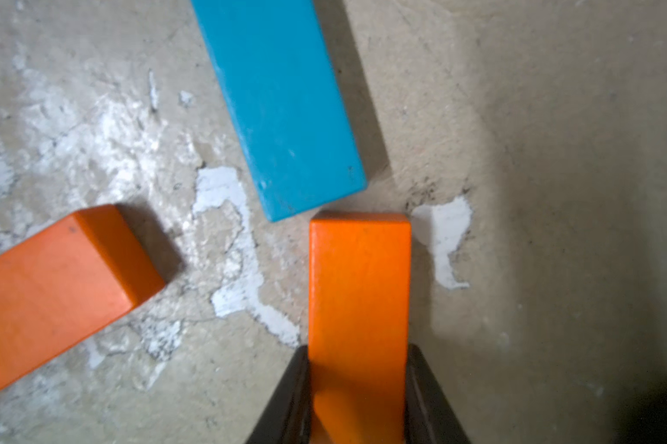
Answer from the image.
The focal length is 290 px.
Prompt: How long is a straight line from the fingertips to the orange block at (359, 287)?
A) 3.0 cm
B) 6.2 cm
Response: A)

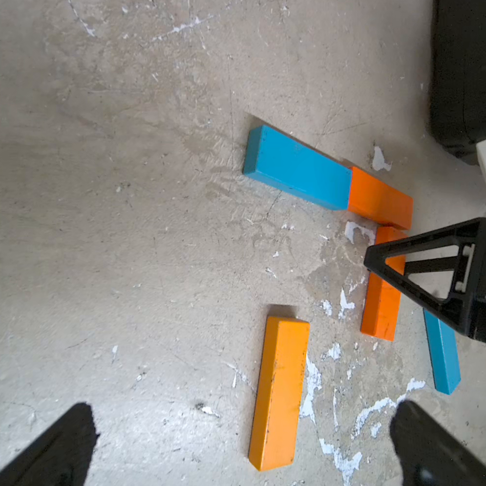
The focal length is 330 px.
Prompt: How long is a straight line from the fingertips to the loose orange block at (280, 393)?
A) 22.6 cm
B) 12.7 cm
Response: B)

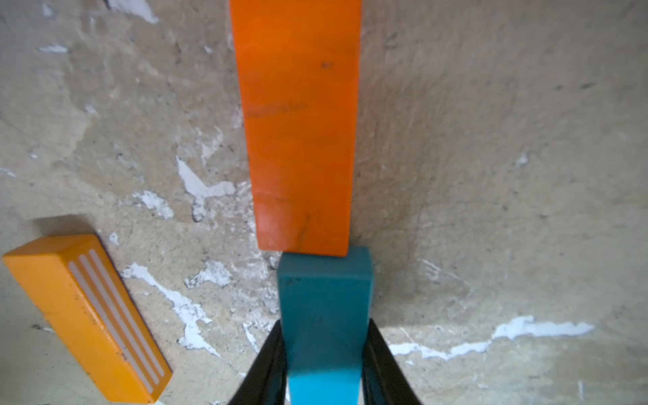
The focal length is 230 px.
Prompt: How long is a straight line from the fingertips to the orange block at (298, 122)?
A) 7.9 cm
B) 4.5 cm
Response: A)

